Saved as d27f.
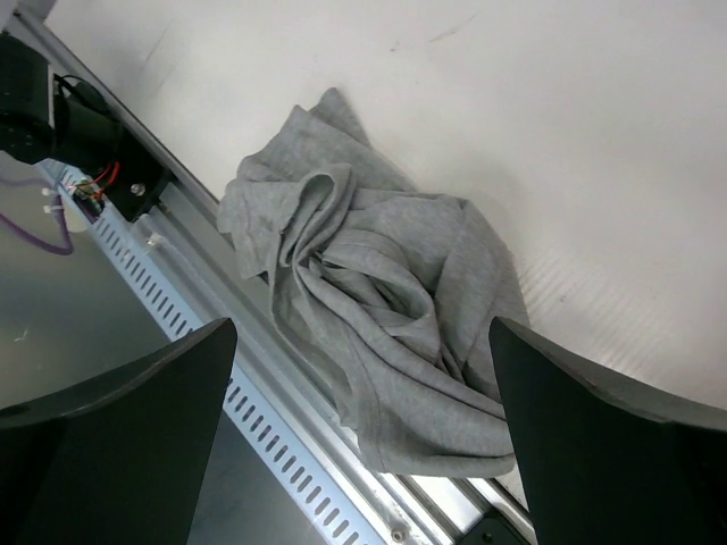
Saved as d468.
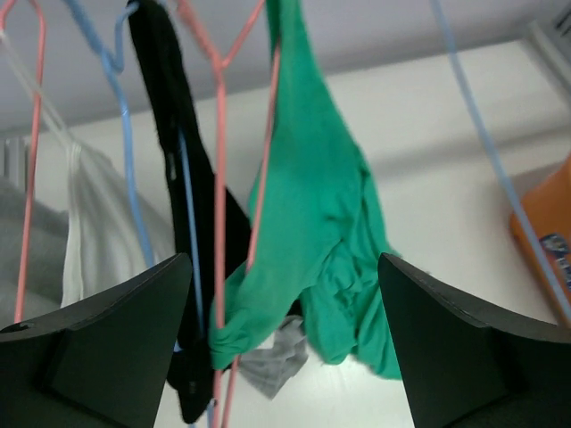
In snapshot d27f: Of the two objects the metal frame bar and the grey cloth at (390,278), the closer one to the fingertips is the grey cloth.
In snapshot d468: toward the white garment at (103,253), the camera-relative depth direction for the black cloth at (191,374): farther
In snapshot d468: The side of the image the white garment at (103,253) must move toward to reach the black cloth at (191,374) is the right.
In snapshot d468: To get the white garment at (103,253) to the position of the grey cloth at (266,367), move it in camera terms 7in to the right, 6in down and 4in forward.
